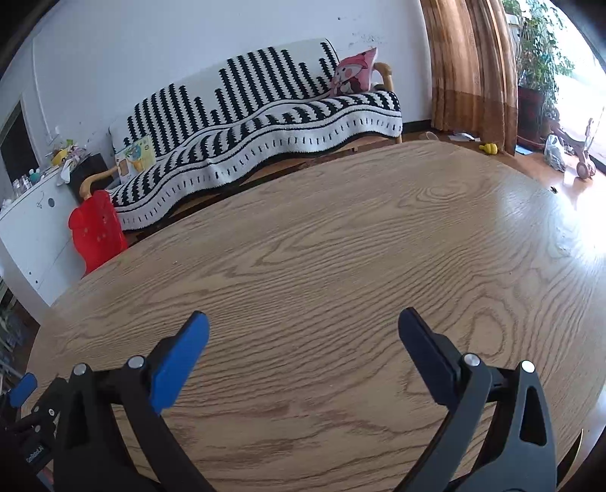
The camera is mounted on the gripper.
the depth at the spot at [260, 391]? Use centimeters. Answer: Approx. 14.7 centimeters
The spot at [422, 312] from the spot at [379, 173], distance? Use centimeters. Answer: Approx. 25.3 centimeters
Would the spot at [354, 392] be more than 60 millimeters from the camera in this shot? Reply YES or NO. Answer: YES
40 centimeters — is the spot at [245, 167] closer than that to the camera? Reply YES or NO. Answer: NO
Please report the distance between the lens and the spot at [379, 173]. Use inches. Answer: Approx. 13.7 inches
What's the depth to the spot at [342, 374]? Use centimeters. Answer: Approx. 14.5 centimeters
